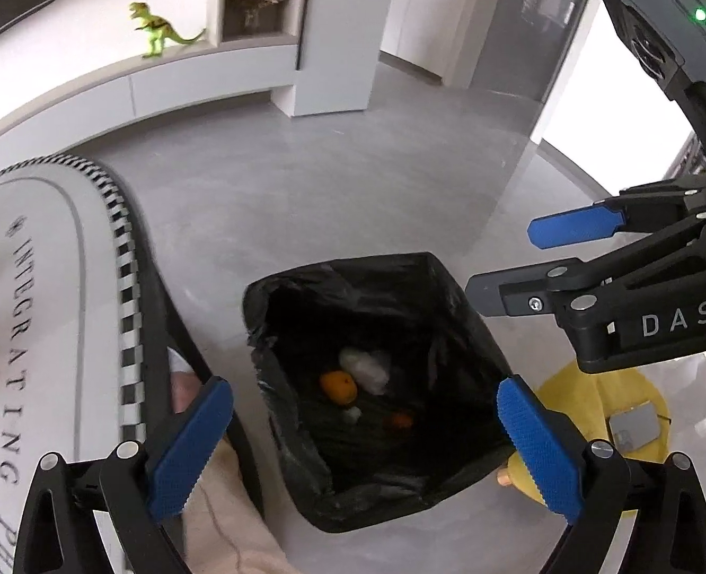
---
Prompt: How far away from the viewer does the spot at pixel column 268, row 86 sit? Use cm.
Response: 113.0 centimeters.

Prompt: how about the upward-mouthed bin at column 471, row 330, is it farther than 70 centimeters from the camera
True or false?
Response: False.

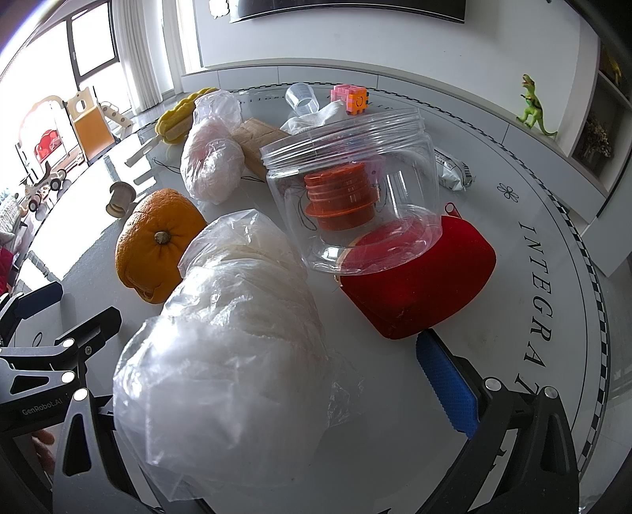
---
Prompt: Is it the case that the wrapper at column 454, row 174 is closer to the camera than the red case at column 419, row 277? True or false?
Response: False.

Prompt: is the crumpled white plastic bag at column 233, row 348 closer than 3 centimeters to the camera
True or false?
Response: False.

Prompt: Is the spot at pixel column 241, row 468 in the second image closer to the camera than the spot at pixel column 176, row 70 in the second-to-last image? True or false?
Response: True.

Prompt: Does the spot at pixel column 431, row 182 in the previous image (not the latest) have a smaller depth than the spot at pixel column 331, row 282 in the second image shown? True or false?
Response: False.

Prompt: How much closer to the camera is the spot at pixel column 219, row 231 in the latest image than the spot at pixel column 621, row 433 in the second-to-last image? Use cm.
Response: 26.3 centimeters.

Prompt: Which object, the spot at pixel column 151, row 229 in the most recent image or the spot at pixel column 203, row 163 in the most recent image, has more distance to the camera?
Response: The spot at pixel column 203, row 163 in the most recent image.

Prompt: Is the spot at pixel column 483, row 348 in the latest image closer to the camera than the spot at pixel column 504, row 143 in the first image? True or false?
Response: True.

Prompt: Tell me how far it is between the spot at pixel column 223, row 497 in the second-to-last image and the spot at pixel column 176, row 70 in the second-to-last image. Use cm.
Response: 127.4 centimeters.

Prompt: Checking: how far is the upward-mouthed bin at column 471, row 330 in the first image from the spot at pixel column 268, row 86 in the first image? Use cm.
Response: 122.0 centimeters.

